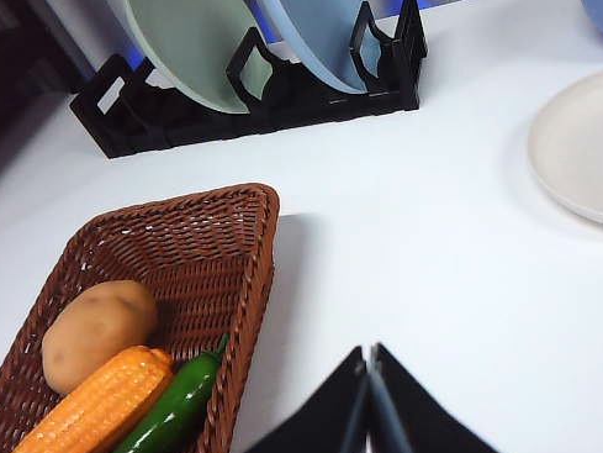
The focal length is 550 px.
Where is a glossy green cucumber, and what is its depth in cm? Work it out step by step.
Location: (169, 414)
Opposite edges: (160, 396), (197, 426)
Size in the image = √((197 − 160)² + (426 − 396)²) = 48 px
Actual size ≈ 3.0 cm
Depth = focal length × actual size ÷ size in the image = 550 × 3.0 ÷ 48 = 34.4 cm
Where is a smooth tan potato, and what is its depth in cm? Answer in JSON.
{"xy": [99, 332], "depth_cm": 38.7}
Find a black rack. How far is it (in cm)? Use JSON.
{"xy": [271, 96], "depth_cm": 64.2}
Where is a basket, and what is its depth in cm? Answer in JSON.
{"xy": [226, 222], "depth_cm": 47.4}
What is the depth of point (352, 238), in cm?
48.4
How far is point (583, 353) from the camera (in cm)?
35.4
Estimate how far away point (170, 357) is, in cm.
38.5
